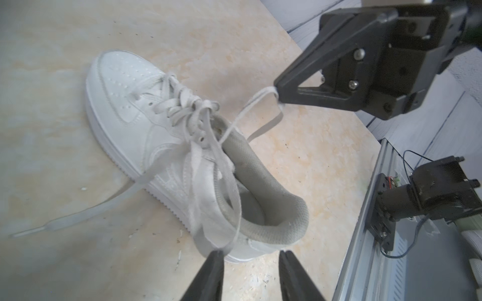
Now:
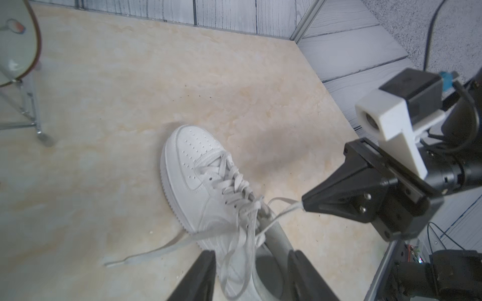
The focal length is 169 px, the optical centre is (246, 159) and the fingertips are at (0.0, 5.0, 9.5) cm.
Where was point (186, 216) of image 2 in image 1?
[126, 158]
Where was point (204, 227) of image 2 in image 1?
[150, 163]
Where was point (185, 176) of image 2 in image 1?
[117, 108]
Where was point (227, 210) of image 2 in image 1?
[175, 132]
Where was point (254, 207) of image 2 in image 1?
[202, 106]
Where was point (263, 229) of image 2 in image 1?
[221, 138]
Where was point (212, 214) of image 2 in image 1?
[158, 144]
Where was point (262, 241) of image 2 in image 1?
[230, 168]
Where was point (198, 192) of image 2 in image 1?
[136, 123]
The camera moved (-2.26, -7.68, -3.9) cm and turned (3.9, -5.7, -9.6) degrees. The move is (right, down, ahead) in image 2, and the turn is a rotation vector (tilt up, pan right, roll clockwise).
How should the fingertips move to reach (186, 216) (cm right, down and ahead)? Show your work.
Match in image 1: (126, 158)
Lens distortion: small
Corrected for the turn = (126, 158) rotated by (-3.9, 5.7, 9.6) degrees = (151, 152)
Parallax in y = 152 - 216 = -64 px
Pixels from centre = 152 - 159 = -7 px
Depth = (focal length * move down - pixels from centre * move ahead) / parallax = (169 * (-7.68) - (-7) * (-3.9)) / (-64) = (-1297.92 - 27.3) / (-64) = -1325.22 / (-64) = 20.7 cm
Right of the camera ~ -7.5 cm
Down from the camera ~ 6.7 cm
Offset = (right, down, depth) - fingertips = (-7.5, 6.7, 20.7) - (0.0, 5.0, 9.5) = (-7.5, 1.7, 11.2) cm
Is that point where the fingertips would close? no
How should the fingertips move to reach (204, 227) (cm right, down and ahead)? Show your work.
Match in image 1: (150, 163)
Lens distortion: small
Corrected for the turn = (150, 163) rotated by (-3.9, 5.7, 9.6) degrees = (171, 160)
Parallax in y = 160 - 227 = -67 px
Pixels from centre = 160 - 159 = 1 px
Depth = (focal length * move down - pixels from centre * move ahead) / parallax = (169 * (-7.68) - 1 * (-3.9)) / (-67) = (-1297.92 - (-3.9)) / (-67) = -1294.02 / (-67) = 19.3 cm
Right of the camera ~ -4.9 cm
Down from the camera ~ 7.4 cm
Offset = (right, down, depth) - fingertips = (-4.9, 7.4, 19.3) - (0.0, 5.0, 9.5) = (-4.9, 2.4, 9.8) cm
Is that point where the fingertips would close? no
